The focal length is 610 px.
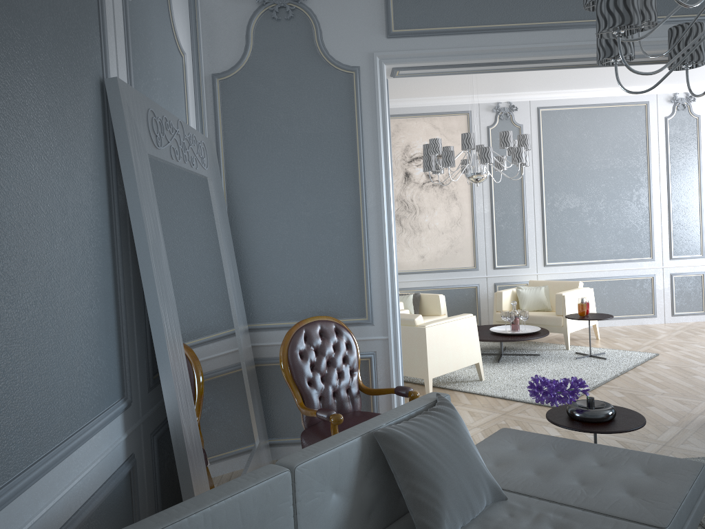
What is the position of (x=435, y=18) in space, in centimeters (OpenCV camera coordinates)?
(46, -130, 339)

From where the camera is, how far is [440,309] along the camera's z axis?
21.1 ft

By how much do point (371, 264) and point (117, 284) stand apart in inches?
67.5

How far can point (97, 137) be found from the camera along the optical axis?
1853 mm

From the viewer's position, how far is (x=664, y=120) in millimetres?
7048

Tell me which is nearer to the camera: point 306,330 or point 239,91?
point 306,330

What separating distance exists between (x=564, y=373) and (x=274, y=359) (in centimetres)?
272

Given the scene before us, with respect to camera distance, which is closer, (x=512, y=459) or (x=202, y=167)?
(x=512, y=459)

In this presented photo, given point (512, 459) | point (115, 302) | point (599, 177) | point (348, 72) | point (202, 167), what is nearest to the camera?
point (115, 302)

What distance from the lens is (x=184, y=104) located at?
9.52ft

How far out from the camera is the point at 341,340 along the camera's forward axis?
3.25 meters

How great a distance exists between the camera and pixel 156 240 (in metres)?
2.02

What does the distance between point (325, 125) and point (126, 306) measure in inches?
69.0

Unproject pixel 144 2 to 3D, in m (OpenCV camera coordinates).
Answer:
(-0.81, -0.98, 2.39)

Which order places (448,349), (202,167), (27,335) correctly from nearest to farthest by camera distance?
(27,335) → (202,167) → (448,349)

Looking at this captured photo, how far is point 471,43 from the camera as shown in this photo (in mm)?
3391

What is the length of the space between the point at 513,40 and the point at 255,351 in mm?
2259

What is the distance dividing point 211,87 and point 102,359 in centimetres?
201

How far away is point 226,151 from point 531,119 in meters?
4.67

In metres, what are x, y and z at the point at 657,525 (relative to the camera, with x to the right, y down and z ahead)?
(0.89, 0.79, 1.78)

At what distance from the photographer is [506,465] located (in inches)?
89.8

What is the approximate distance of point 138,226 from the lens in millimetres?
1913

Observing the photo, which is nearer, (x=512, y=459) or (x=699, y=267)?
(x=512, y=459)
